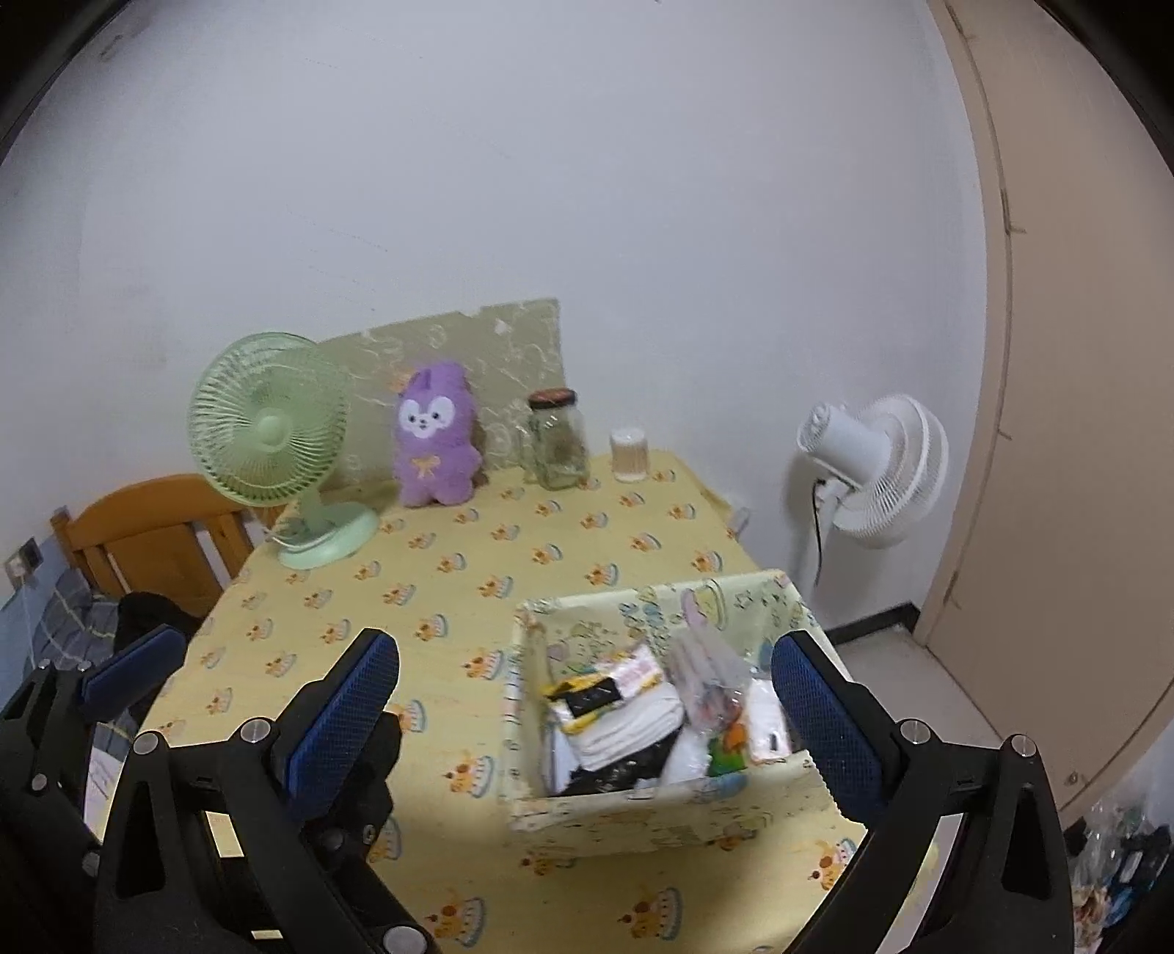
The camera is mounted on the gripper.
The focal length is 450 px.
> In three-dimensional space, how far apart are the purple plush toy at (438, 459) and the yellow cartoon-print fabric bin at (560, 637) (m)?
I'd say 0.425 m.
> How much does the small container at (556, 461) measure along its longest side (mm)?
Roughly 151 mm.
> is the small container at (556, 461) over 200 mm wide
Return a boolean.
False
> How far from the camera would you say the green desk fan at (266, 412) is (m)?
About 0.418 m from the camera.
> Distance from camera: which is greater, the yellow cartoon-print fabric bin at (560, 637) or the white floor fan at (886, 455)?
It's the white floor fan.
